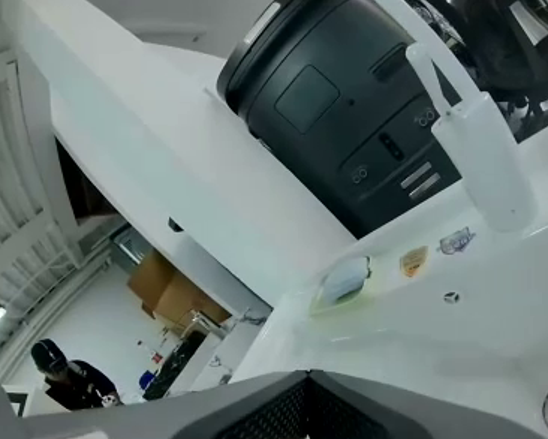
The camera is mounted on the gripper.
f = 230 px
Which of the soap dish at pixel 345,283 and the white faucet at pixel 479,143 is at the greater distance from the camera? soap dish
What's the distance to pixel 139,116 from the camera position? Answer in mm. 474
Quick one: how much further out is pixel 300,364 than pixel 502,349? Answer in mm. 191
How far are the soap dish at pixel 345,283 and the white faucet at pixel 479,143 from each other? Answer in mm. 225
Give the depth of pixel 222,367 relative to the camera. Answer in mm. 533
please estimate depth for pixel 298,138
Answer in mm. 636
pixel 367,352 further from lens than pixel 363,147 No.
